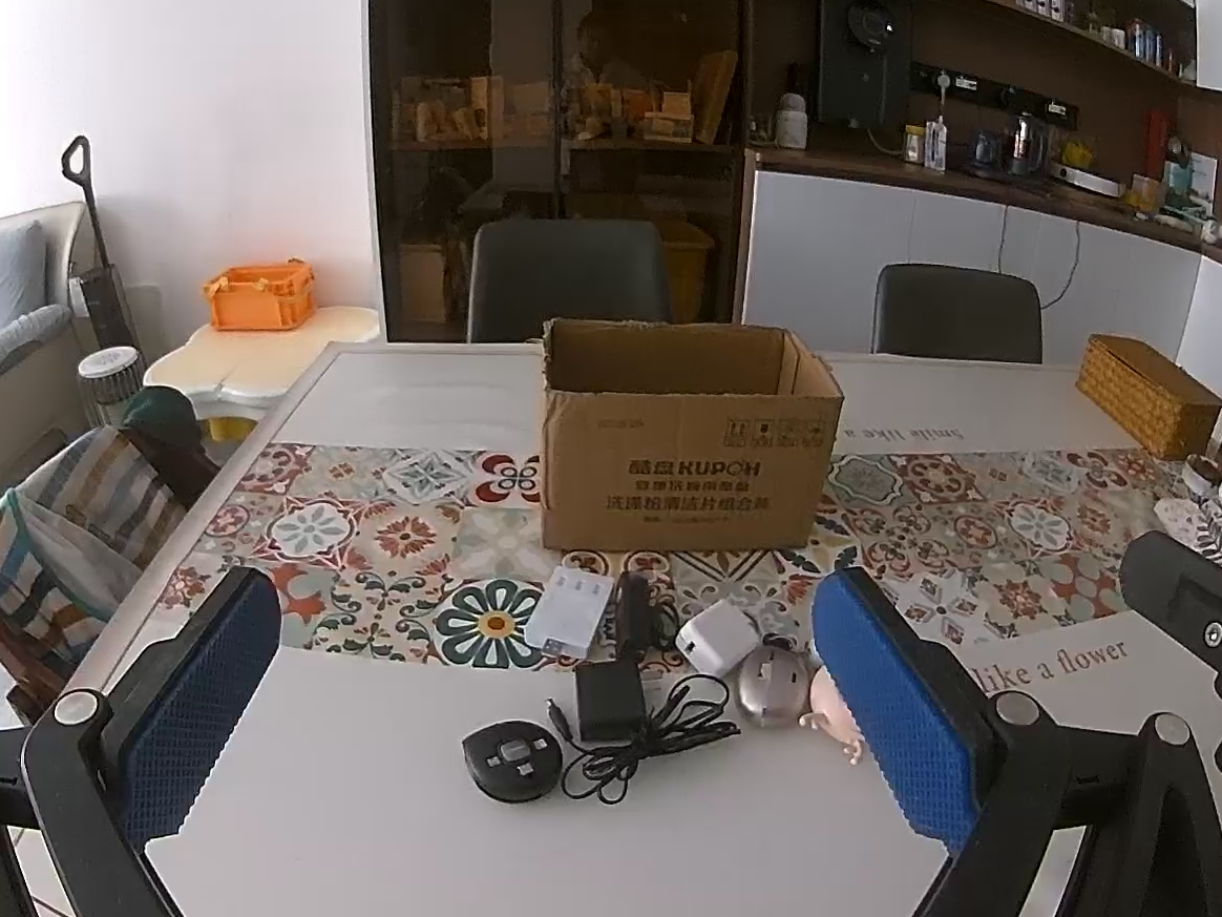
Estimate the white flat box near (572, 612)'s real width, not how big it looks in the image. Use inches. roughly 1.9 inches
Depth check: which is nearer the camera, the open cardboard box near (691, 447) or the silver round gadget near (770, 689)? the silver round gadget
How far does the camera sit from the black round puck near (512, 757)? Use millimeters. roughly 326 millimeters
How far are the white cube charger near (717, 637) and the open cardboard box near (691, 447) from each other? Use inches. roughly 5.6 inches
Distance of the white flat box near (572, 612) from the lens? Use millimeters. roughly 448 millimeters
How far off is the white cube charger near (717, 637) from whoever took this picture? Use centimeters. roughly 40.0 centimeters
